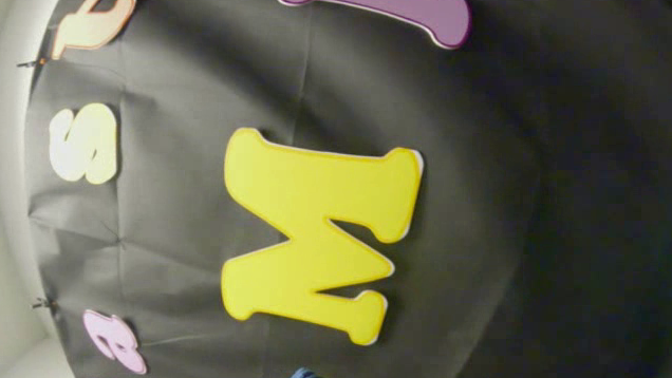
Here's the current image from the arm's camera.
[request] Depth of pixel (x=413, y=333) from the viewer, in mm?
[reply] 472
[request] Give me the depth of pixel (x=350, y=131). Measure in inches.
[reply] 18.2
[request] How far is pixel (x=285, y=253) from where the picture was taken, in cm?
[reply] 49.9
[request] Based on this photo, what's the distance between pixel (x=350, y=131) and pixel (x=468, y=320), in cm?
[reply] 35.6
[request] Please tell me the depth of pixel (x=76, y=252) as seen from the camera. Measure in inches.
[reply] 26.2
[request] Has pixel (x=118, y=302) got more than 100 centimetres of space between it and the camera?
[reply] Nope
